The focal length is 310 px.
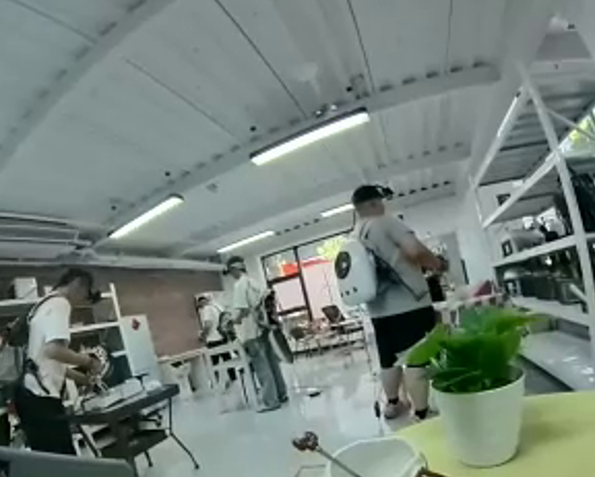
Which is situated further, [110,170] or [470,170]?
[470,170]

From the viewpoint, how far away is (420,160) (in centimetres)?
434.1

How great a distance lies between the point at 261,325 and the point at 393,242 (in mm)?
1669

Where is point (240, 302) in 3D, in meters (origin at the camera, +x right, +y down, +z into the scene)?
(-0.558, 0.606, 2.972)

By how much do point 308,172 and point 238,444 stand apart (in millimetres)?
3392

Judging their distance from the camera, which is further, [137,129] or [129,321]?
[129,321]

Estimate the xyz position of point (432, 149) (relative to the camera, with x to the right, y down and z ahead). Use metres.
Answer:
(1.802, -1.274, 4.204)

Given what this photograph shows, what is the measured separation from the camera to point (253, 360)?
9.537 ft

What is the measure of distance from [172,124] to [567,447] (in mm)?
3097

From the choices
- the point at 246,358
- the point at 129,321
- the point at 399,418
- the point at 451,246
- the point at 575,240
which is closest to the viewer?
the point at 575,240

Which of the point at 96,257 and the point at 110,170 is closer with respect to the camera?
the point at 110,170

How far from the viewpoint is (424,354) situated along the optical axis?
275 millimetres

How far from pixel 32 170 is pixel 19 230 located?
94.8cm

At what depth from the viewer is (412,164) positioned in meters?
4.367

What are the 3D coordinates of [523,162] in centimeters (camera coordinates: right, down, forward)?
(185.6, -75.0, 237.5)

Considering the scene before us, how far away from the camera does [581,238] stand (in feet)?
3.977

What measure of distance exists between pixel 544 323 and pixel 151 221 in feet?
16.273

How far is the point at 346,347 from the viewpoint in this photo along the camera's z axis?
15.250ft

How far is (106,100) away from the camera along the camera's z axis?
215.9cm

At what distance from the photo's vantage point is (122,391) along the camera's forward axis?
5.620ft

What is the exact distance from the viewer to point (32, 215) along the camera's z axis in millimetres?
3053

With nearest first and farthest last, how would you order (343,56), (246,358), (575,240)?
1. (575,240)
2. (343,56)
3. (246,358)

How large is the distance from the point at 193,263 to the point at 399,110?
135.18 inches
